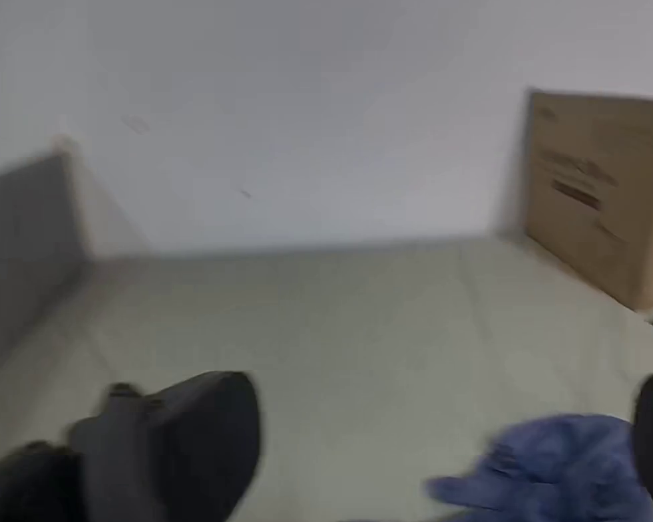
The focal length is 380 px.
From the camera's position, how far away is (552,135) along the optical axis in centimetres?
94.1

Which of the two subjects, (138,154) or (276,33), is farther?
(138,154)

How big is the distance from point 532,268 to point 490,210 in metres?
0.327

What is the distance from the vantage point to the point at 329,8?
0.934 m

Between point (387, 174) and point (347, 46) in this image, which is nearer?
point (347, 46)

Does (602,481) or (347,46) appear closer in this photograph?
(602,481)

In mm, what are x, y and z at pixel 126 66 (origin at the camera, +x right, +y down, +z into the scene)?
(-657, -537, 983)

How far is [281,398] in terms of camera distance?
0.622 meters

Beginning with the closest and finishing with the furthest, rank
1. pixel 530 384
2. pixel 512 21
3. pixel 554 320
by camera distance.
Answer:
pixel 530 384, pixel 554 320, pixel 512 21

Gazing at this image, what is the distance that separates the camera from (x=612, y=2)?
0.875m

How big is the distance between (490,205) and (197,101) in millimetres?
1010

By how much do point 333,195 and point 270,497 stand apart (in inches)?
34.91

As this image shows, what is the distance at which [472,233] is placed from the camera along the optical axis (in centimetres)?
123.8

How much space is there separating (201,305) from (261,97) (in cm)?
59.4

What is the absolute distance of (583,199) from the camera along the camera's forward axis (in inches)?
33.03

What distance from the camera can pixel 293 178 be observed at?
114.1 cm

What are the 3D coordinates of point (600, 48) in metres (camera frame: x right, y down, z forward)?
(0.956, -0.773, 0.957)

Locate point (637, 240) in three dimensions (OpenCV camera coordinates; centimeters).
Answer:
(68.6, -2.4, 64.5)

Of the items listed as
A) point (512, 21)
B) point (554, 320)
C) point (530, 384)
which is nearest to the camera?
point (530, 384)

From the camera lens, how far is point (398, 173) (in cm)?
114.4

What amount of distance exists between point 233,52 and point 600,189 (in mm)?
1087

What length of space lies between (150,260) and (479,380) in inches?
41.71

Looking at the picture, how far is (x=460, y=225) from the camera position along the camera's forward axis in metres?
1.222
